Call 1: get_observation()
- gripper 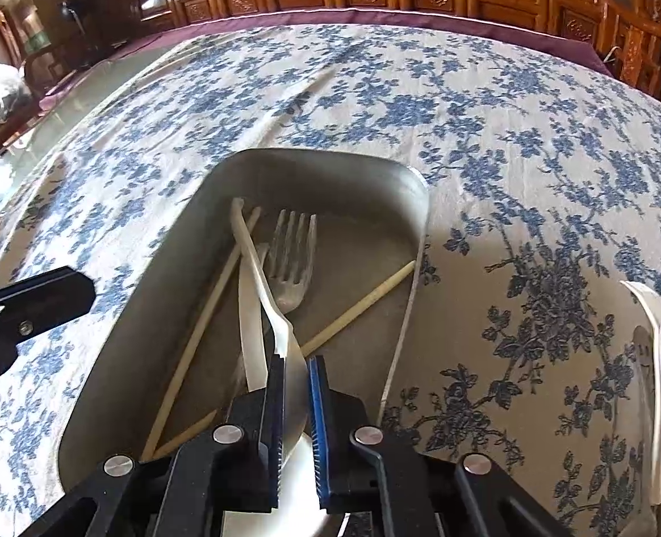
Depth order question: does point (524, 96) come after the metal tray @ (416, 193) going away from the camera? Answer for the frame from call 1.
Yep
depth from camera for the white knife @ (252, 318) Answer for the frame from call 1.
16.2 cm
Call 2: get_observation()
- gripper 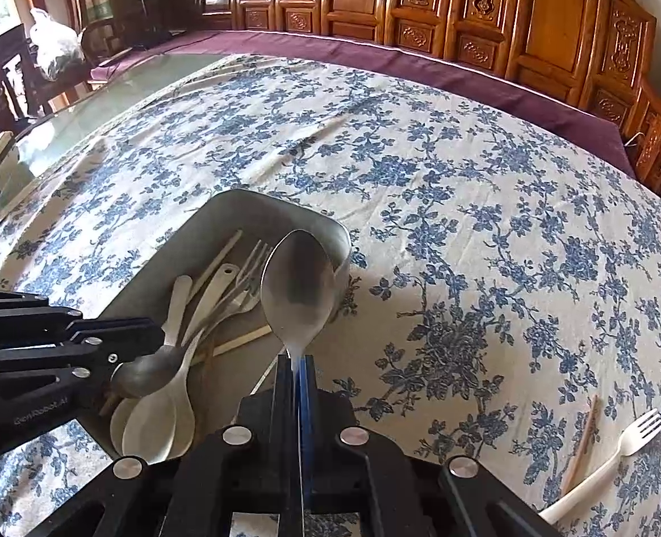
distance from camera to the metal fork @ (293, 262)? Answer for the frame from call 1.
20.2 cm
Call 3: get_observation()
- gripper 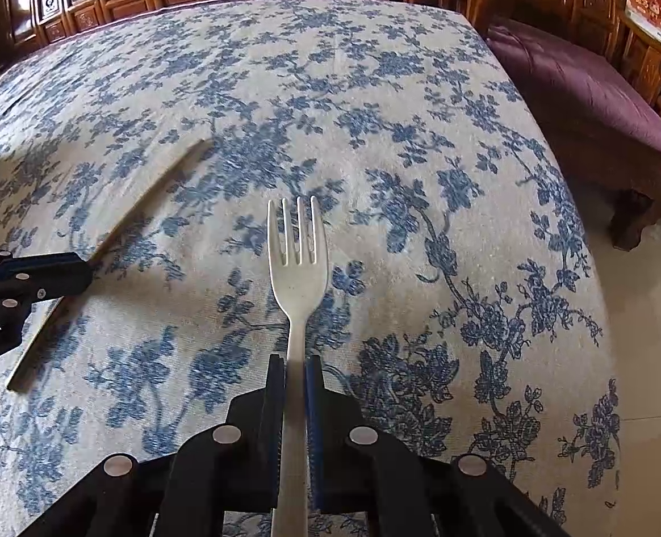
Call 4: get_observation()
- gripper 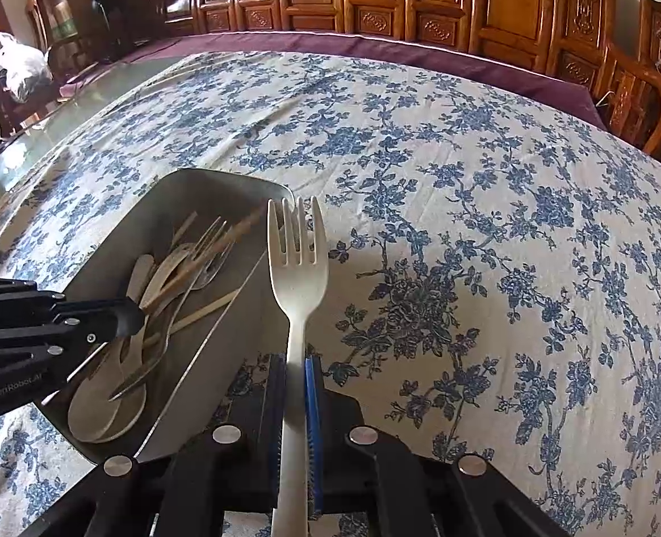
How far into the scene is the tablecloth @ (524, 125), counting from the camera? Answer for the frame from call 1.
27.7 cm
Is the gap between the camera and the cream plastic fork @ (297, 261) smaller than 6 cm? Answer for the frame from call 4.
Nope
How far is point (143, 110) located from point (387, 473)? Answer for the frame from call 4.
60.3 cm
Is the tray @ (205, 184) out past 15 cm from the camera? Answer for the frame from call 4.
Yep
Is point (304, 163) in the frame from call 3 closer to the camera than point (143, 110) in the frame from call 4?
Yep
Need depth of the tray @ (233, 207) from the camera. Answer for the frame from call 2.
27.6 cm
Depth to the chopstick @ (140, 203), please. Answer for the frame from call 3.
19.7 cm
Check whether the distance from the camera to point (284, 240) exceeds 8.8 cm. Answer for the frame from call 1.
Yep
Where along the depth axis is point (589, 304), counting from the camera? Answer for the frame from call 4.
22.9 cm
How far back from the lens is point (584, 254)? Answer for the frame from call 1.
19.3 cm
